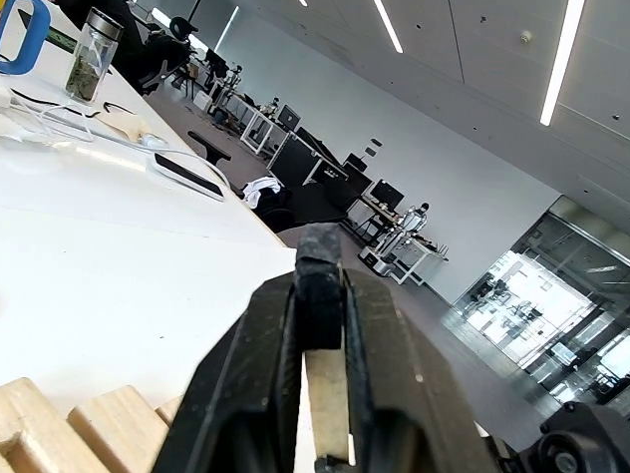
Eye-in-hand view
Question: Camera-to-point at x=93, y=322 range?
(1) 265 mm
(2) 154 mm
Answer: 1

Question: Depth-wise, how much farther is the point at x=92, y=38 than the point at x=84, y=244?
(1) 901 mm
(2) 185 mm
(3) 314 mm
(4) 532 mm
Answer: 3

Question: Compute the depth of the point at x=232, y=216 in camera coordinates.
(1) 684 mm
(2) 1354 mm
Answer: 1

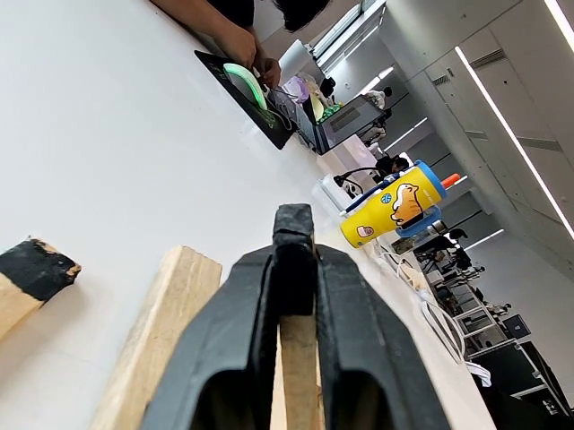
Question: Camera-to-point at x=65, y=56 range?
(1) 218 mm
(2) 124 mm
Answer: 1

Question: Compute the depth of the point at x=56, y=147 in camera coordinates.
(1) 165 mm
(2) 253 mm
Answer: 1

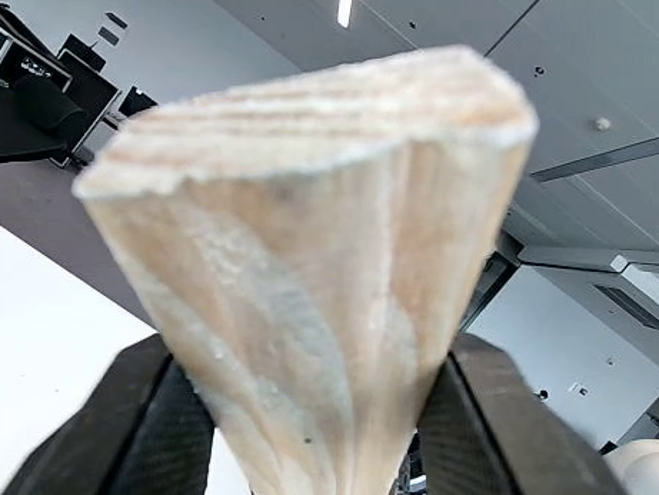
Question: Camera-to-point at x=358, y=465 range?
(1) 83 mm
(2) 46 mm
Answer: 1

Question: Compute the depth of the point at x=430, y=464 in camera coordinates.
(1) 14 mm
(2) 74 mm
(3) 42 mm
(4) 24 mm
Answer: 2

